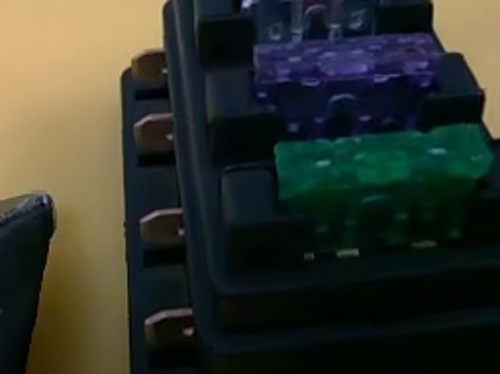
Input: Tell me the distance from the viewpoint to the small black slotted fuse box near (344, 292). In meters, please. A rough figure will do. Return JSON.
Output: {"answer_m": 0.08}
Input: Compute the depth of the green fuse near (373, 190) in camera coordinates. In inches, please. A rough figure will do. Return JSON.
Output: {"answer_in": 3}
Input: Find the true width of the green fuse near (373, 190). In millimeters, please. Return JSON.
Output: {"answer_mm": 12}
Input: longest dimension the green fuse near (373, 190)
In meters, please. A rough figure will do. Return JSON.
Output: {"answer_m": 0.02}
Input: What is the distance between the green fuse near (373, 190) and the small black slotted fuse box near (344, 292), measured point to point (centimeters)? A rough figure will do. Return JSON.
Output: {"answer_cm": 1}
